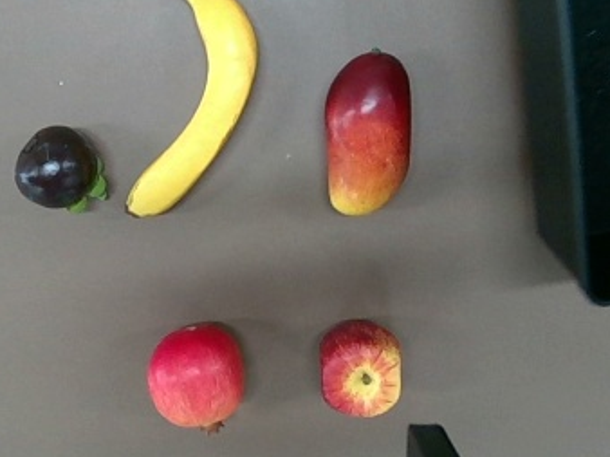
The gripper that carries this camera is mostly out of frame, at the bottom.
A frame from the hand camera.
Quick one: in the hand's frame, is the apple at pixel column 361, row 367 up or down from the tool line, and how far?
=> 11.1 cm down
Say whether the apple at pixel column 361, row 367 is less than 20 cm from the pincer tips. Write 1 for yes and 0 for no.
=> 0
